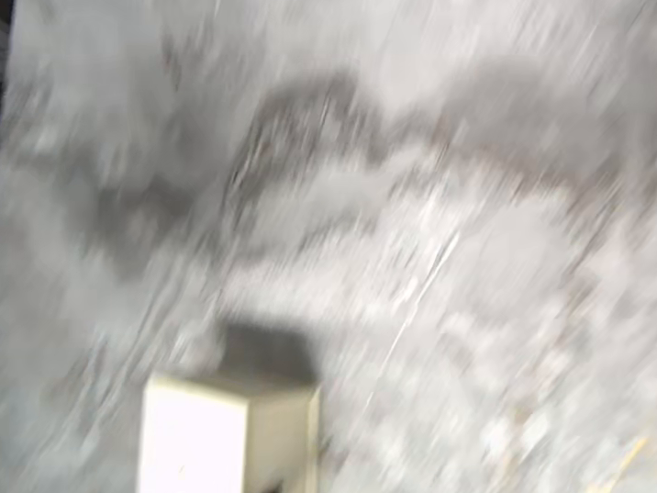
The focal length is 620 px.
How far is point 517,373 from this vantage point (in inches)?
8.13

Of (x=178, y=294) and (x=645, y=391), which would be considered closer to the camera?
(x=645, y=391)

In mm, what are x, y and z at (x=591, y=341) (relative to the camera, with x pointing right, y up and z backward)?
(83, -29, -185)

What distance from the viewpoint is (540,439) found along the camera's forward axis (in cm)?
19.9

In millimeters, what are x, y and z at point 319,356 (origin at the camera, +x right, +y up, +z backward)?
(0, -44, -287)

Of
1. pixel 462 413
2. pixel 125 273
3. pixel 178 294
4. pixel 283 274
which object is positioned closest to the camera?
pixel 462 413

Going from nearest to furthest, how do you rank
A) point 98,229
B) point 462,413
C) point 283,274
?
1. point 462,413
2. point 283,274
3. point 98,229

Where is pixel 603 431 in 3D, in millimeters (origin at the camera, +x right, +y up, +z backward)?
(84, -54, -181)

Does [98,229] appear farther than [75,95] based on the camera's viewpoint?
No

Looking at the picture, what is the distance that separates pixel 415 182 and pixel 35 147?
40.7 centimetres

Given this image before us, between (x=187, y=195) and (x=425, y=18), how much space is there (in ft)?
0.611

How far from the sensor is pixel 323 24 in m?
0.292

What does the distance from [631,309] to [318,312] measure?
0.487ft

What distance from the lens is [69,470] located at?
0.483m

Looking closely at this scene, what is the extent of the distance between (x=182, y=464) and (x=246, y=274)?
0.082m

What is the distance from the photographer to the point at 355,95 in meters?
0.274

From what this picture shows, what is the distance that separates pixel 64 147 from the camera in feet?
1.699

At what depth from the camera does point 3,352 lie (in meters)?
0.588

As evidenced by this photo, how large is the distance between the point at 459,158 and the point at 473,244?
31mm

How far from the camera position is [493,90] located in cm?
21.6

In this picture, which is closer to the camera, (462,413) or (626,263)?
(626,263)

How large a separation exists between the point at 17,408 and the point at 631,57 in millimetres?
521

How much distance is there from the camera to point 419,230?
24.2 centimetres
